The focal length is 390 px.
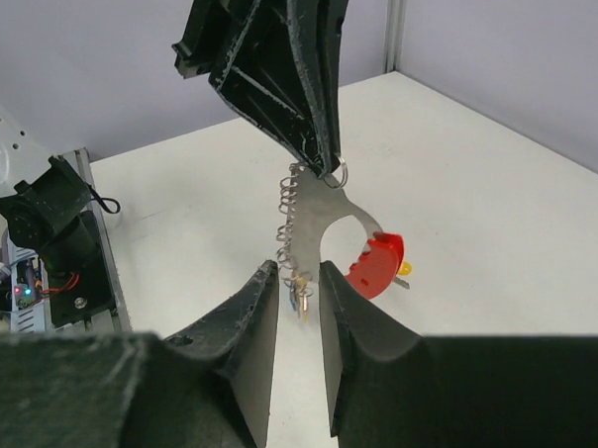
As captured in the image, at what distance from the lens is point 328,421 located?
354 millimetres

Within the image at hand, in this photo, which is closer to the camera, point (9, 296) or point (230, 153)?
point (9, 296)

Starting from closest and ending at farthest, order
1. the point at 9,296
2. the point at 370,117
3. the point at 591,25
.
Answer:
the point at 9,296
the point at 591,25
the point at 370,117

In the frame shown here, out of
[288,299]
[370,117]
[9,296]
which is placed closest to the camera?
[288,299]

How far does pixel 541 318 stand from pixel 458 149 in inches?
13.41

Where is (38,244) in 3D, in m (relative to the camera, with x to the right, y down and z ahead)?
(-0.295, 0.024, 0.435)

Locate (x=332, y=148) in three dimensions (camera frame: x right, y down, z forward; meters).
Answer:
(0.019, -0.043, 0.221)

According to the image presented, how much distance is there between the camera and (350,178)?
621 mm

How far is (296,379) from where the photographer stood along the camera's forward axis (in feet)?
1.26

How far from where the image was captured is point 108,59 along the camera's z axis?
67.1 centimetres

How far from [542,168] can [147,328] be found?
0.63 m

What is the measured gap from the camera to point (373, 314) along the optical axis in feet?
0.30

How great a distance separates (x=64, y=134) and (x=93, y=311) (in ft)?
1.37

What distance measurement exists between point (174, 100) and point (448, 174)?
539 mm

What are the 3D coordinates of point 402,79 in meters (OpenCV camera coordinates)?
(0.239, -0.334, 0.883)

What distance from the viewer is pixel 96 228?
0.55m

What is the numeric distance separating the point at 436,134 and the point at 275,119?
0.56m

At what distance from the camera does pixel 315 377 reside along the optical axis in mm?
386

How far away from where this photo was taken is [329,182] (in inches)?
9.29

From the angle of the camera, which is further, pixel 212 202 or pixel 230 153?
pixel 230 153

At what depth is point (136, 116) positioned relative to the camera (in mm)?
752

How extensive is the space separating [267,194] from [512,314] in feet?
1.21

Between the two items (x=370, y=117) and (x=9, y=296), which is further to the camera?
(x=370, y=117)
